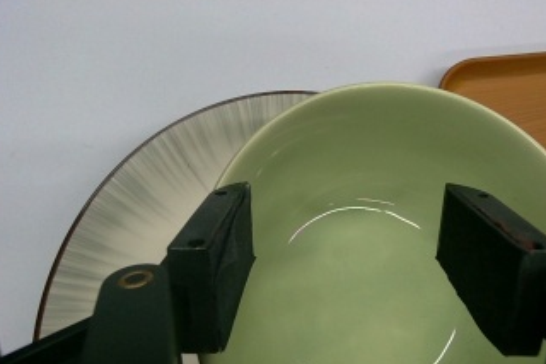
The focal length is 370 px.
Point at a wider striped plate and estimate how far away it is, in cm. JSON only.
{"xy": [132, 188], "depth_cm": 14.0}
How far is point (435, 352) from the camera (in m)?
0.142
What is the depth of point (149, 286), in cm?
6.4
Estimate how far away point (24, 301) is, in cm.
14.6
